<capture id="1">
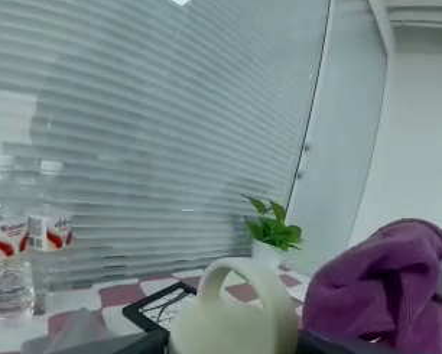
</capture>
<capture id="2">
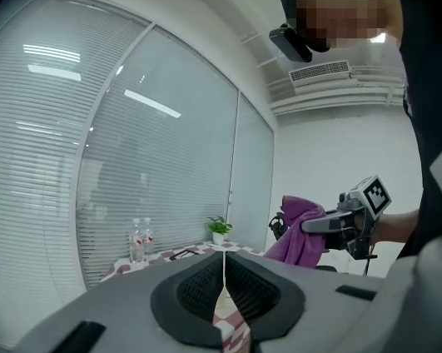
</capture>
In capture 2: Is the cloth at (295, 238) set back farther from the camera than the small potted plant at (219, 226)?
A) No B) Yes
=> A
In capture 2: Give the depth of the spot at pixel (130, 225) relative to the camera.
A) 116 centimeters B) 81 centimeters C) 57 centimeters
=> C
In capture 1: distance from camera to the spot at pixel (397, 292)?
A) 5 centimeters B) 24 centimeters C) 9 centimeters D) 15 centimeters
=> C
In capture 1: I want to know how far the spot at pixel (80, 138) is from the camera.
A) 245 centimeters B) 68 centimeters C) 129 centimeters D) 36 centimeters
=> D
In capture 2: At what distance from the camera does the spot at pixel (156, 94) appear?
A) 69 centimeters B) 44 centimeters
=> A
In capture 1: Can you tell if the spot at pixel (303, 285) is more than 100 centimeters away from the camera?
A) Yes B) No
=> B
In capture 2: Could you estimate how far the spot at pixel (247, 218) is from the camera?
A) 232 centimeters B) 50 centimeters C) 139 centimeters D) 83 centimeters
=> C
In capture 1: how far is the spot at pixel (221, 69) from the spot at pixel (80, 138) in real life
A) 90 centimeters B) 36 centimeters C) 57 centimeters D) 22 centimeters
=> B
